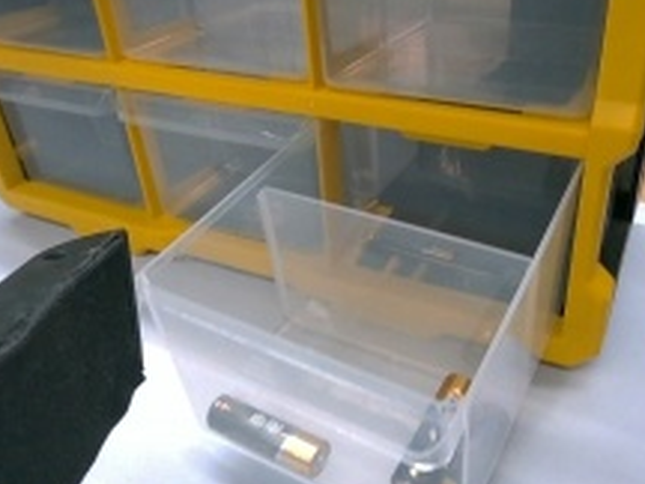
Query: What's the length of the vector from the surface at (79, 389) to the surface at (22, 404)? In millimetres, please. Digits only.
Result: 11
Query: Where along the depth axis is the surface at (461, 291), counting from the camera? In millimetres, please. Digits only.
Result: 250
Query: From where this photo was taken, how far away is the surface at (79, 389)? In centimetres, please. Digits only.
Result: 8.1
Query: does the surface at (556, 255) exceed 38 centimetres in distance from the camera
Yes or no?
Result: No.
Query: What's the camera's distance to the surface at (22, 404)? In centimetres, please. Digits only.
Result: 7.0
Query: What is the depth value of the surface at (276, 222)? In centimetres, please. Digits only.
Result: 27.1
